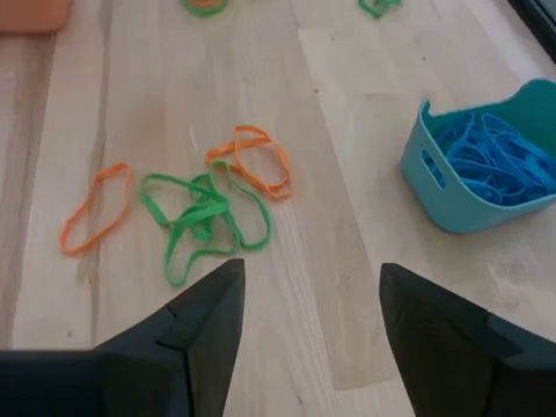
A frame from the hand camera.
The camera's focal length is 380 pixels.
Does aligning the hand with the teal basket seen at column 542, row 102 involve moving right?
Yes.
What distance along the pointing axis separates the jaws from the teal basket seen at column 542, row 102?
23.8 centimetres.
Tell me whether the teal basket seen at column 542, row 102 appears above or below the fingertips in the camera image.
Above.
